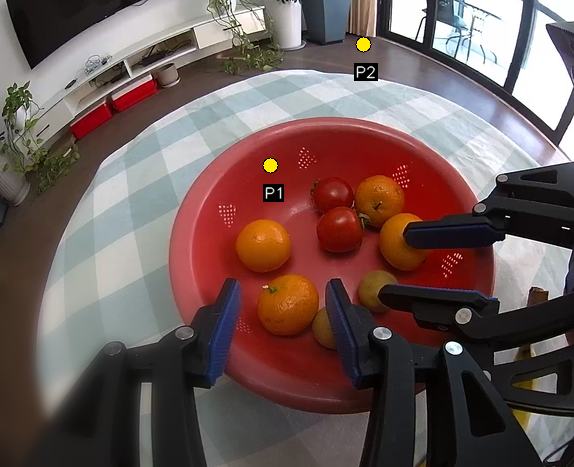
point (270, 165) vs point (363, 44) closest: point (270, 165)
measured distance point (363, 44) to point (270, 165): 228.3 cm
